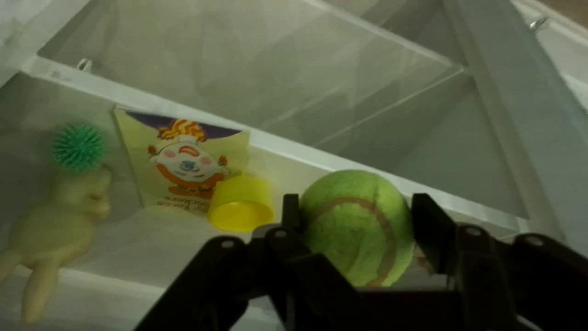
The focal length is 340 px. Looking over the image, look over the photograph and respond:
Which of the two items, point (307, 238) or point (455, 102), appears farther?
point (455, 102)

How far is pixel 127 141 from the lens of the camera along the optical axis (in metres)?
0.277

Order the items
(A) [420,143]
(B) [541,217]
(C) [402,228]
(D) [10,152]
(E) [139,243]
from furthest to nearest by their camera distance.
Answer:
(A) [420,143] > (E) [139,243] > (B) [541,217] > (D) [10,152] > (C) [402,228]

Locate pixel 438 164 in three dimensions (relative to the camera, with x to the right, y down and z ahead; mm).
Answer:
(242, -6, 574)

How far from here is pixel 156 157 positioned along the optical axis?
29.2cm

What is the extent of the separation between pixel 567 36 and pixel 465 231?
33.77 inches

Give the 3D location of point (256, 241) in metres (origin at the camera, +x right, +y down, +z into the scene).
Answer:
(-0.015, 0.028, 0.127)

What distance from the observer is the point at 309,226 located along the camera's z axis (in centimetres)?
15.1

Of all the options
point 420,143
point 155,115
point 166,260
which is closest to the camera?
point 155,115

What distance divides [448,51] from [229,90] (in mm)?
394

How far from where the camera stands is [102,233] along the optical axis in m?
0.422

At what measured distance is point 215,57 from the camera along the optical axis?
0.543 metres

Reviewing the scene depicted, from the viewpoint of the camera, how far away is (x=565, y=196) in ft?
1.074

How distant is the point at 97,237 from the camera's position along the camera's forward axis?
432 millimetres

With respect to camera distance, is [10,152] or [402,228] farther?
[10,152]

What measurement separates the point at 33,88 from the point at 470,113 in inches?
21.30

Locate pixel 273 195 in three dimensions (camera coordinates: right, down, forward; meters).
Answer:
(-0.023, 0.027, 0.329)

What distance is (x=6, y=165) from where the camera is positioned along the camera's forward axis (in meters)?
0.323

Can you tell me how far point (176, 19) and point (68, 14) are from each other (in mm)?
246

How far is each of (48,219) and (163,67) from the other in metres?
0.365

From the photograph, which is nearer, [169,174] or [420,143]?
[169,174]

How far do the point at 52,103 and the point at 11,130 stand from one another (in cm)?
6.4

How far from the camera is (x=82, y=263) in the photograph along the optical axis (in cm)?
50.8
